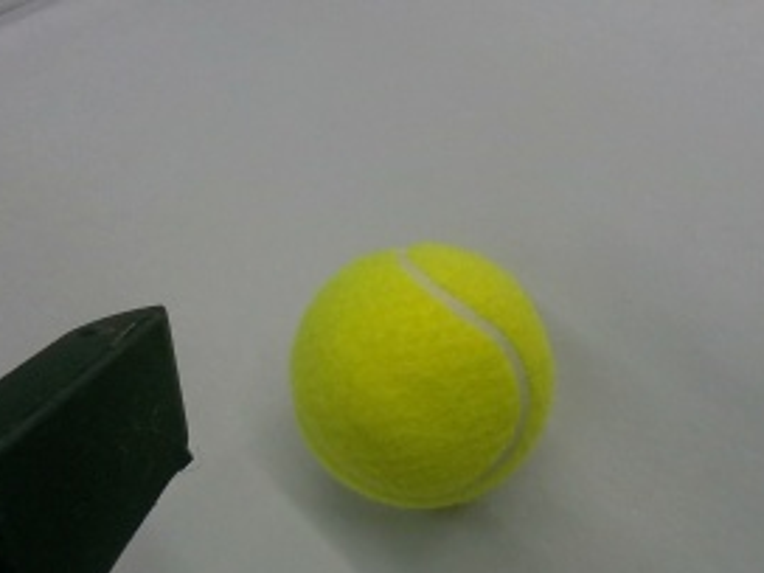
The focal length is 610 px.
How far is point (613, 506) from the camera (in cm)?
17.0
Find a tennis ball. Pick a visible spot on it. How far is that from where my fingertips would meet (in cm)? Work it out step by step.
Where the fingertips would meet: pixel (488, 372), depth ≈ 11.2 cm
Tennis ball: pixel (422, 358), depth ≈ 12.8 cm
Ahead = object depth − fingertip depth = 12.8 − 11.2 = 1.6 cm
Right of the fingertips ≈ -1.2 cm
Down from the fingertips ≈ -0.2 cm
Total distance = √(ahead² + right² + down²) = √(1.6² + (-1.2)² + (-0.2)²) = 2.0 cm
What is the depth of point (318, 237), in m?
0.231
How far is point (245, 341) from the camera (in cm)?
20.5
